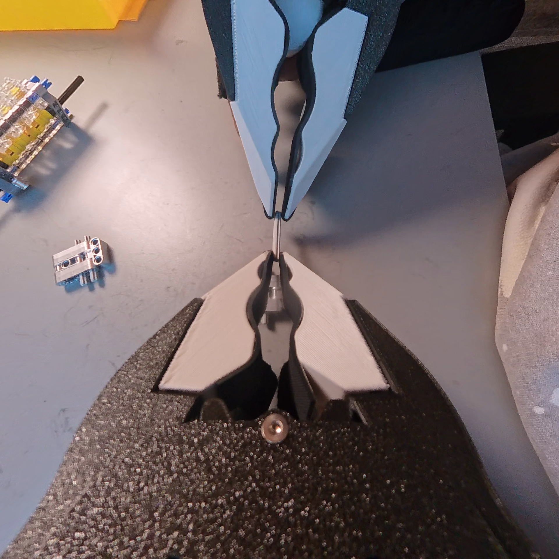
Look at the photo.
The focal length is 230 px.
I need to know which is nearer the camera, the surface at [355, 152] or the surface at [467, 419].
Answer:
the surface at [467, 419]
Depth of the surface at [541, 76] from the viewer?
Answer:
approx. 23.1 cm
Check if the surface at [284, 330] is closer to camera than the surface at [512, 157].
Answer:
yep
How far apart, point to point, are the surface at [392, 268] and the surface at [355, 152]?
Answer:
approx. 9.8 cm
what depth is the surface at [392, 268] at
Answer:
approx. 15.6 cm
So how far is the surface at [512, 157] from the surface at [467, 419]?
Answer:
approx. 20.8 cm
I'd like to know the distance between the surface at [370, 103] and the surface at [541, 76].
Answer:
approx. 19.3 cm
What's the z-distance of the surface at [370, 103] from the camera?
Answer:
approx. 19.8 cm
